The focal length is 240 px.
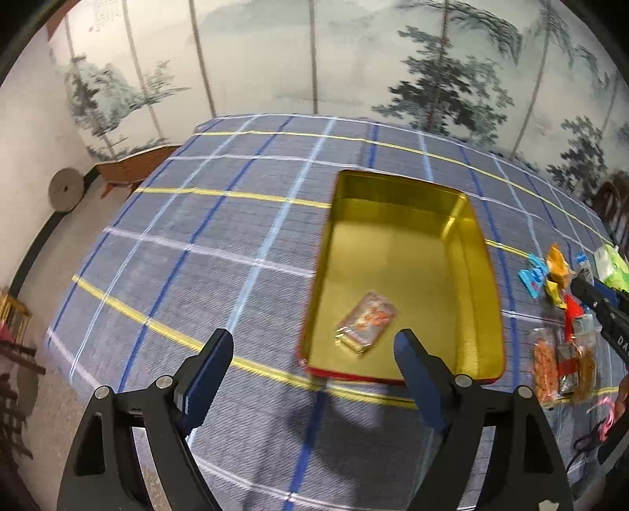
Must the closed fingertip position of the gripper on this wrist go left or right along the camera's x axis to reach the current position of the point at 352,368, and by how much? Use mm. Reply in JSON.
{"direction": "right", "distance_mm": 34}

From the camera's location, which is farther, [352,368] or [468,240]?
[468,240]

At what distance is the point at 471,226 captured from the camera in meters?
0.243

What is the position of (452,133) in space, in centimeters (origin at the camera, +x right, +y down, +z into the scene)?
(59.1, -57.4, 79.3)

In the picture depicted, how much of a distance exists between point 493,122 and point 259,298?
114.6cm

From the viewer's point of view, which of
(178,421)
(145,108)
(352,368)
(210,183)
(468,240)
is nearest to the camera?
(178,421)

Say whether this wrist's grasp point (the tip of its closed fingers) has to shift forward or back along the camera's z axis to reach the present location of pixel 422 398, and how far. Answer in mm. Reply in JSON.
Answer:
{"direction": "back", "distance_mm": 55}

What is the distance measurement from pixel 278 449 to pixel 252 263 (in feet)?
0.633

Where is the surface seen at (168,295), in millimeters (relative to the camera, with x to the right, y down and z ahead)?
(-169, 32, 245)

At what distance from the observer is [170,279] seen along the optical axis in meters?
0.257

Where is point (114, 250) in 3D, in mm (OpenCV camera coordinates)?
(-319, -28, 290)

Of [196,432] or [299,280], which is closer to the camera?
[196,432]

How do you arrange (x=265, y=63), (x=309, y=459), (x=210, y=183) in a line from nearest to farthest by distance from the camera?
(x=309, y=459)
(x=210, y=183)
(x=265, y=63)

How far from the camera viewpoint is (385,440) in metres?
0.160

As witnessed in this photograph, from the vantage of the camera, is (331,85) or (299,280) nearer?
(299,280)

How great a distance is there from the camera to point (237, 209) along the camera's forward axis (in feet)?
1.047

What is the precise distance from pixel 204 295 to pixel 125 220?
10.10 inches

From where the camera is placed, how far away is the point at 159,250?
0.284 metres

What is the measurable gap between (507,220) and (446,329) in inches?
9.87

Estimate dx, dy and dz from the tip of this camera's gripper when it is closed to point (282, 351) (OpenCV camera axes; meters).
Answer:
(-0.028, 0.042, 0.079)

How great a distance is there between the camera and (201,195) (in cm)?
34.4

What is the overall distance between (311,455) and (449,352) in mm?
159

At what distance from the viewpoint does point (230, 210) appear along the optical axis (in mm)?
318

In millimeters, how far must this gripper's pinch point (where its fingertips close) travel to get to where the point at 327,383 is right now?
91

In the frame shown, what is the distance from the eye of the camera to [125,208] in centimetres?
34.7

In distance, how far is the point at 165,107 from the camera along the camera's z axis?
3.034ft

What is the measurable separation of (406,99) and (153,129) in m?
1.395
